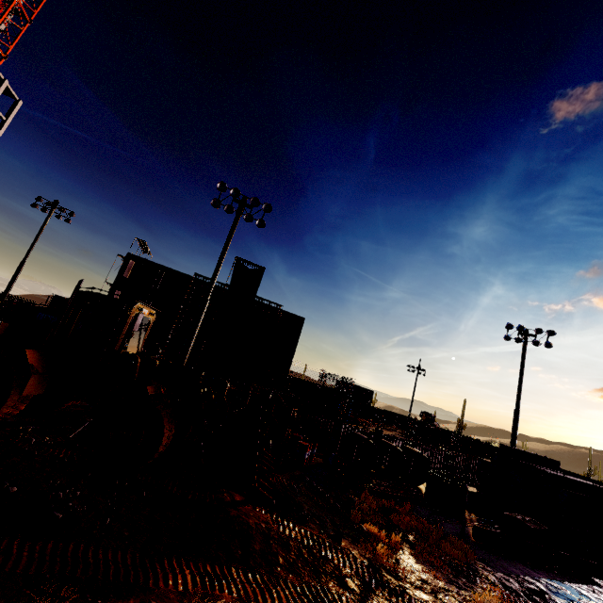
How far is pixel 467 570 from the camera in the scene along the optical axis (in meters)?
8.19

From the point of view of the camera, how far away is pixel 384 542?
839 centimetres

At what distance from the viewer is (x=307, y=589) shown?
5.55 metres

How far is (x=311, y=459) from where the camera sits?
14.5 metres

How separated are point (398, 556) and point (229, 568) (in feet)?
15.7

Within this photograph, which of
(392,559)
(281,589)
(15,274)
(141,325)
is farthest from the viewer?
(141,325)

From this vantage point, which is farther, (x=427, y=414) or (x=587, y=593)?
(x=427, y=414)

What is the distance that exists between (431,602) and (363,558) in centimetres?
150

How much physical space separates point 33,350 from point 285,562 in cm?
842

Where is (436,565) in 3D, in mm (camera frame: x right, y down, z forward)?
(3623, 7081, 8078)

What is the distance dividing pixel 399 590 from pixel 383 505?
480 centimetres

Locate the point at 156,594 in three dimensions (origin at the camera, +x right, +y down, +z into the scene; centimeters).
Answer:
(-215, 436, 449)

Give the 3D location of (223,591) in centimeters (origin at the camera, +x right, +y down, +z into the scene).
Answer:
(-125, 466, 485)

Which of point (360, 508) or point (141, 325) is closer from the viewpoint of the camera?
point (360, 508)

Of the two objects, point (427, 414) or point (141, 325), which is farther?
point (427, 414)

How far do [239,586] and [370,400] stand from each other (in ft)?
165

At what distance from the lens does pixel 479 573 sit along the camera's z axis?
8.18 m

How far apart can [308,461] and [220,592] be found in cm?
1012

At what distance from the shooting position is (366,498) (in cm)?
1125

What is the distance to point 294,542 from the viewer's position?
22.3 ft

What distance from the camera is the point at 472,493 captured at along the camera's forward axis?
16.5 metres

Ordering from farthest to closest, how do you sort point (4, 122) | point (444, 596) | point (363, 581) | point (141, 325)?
point (4, 122)
point (141, 325)
point (444, 596)
point (363, 581)

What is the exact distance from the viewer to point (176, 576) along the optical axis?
16.0 feet
